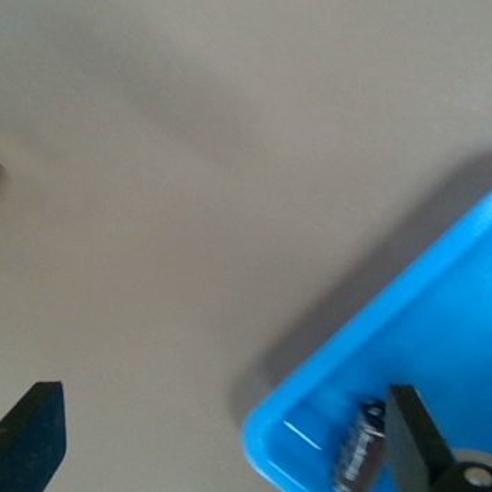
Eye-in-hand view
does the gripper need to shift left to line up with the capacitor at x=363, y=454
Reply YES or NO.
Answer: NO.
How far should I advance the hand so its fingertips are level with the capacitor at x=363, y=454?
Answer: 0.167m.
